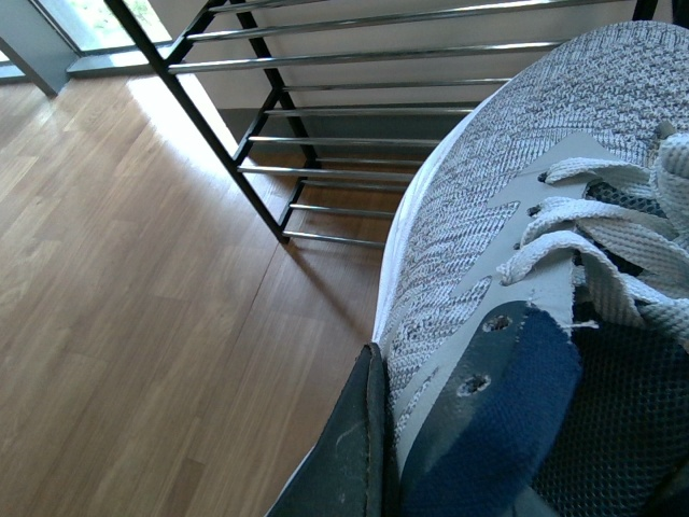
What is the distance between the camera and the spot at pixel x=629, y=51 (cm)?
~12.7 centimetres
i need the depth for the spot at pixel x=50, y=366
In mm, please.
~863 millimetres
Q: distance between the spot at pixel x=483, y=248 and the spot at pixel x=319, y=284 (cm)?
~67.8 centimetres
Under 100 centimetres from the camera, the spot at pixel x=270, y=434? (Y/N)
Y
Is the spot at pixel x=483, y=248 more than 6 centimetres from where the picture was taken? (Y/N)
Y
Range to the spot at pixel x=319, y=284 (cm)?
~76.9 centimetres
